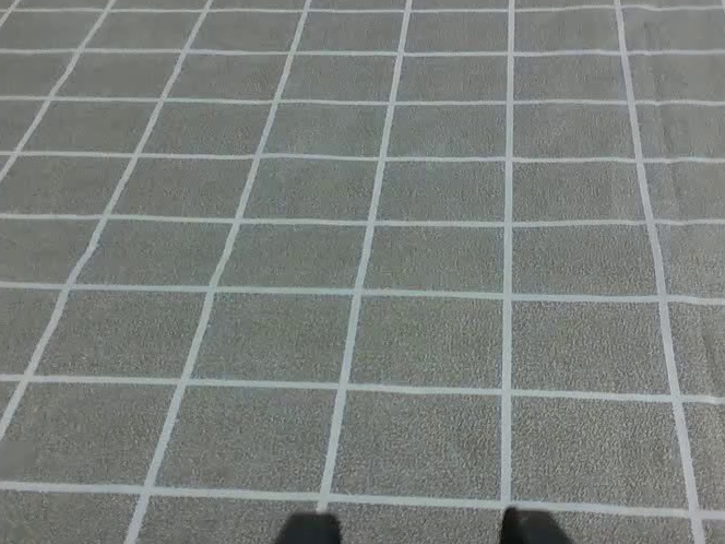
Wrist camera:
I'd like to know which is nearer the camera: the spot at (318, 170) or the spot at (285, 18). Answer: the spot at (318, 170)
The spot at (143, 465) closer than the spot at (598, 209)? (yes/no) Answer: yes
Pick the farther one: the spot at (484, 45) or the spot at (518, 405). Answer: the spot at (484, 45)
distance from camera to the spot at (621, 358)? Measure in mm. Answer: roughly 280 millimetres
